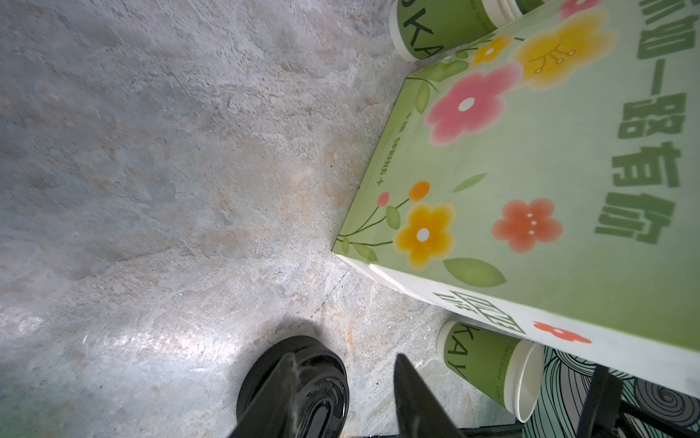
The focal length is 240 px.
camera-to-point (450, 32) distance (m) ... 0.223
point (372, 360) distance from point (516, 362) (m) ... 0.166
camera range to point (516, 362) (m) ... 0.282
